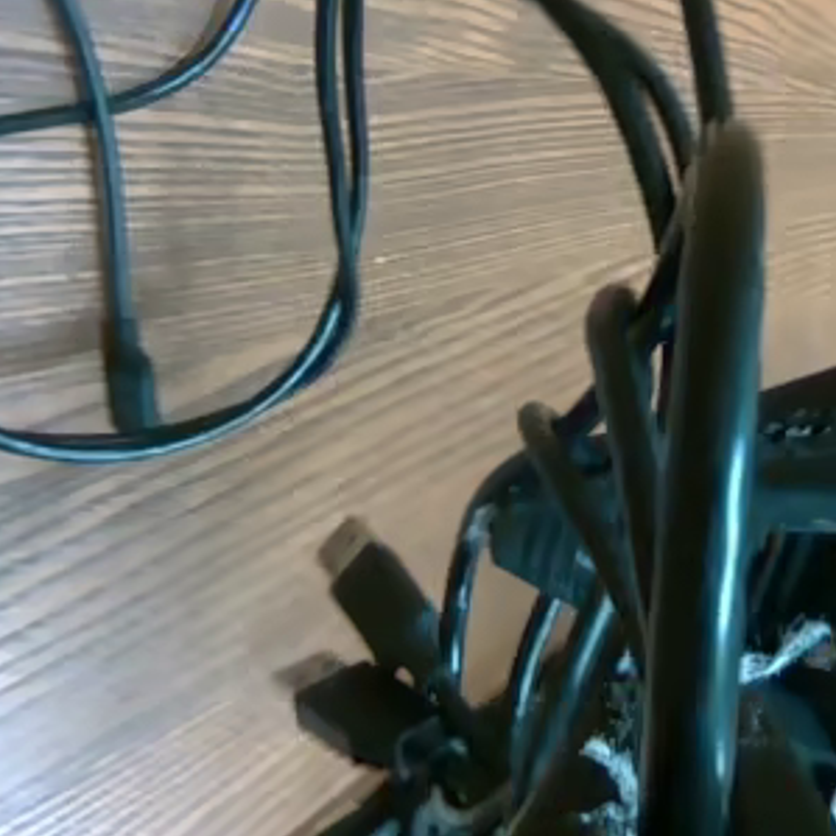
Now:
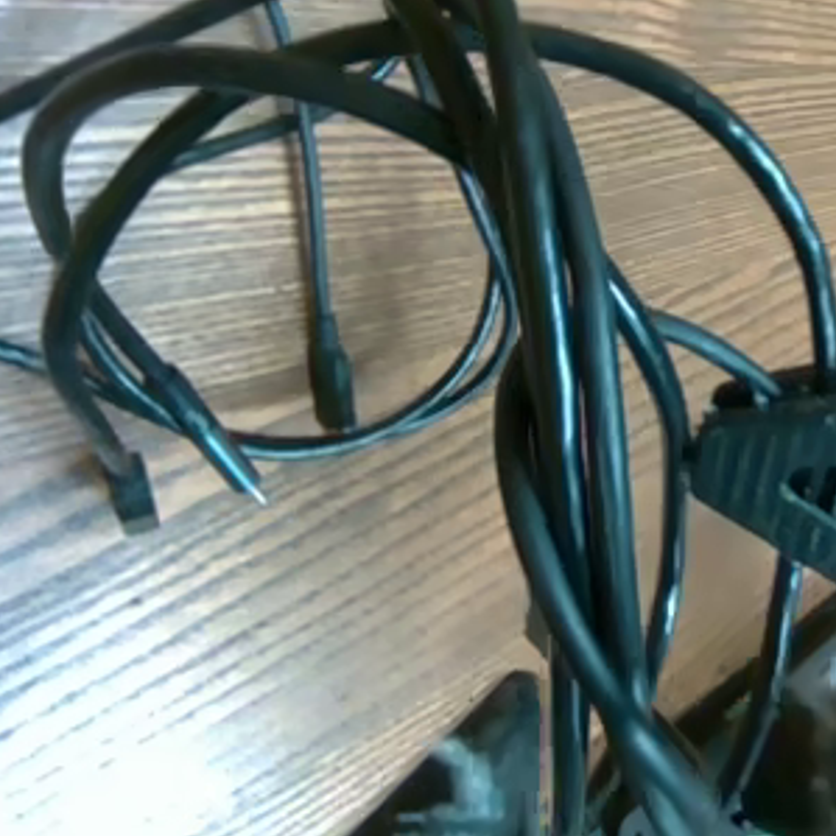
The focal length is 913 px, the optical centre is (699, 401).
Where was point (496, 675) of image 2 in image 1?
[294, 669]
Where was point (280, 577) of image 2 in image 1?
[61, 574]
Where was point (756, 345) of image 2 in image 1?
[567, 351]
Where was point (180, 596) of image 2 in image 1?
out of view
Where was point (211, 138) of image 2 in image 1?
out of view
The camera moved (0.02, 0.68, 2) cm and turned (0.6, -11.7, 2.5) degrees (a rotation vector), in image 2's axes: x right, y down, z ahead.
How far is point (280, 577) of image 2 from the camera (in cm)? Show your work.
Match in image 1: (61, 574)
Lens distortion: too large to triangulate
Estimated depth ≈ 27.4 cm
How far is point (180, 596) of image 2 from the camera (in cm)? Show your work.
Match in image 1: out of view, so can't triangulate
Estimated depth ≈ 25.2 cm
